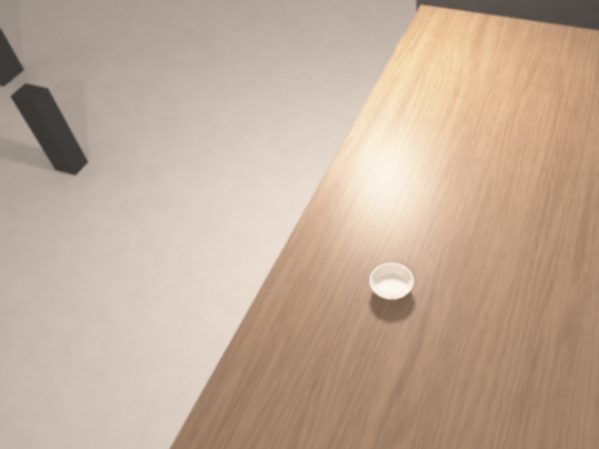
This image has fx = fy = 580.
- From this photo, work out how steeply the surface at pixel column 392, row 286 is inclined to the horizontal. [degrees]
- 0°
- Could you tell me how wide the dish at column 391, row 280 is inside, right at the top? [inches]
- 2.4 inches
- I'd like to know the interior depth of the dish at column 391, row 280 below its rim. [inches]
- 0.5 inches
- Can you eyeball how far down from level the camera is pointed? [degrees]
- 49°
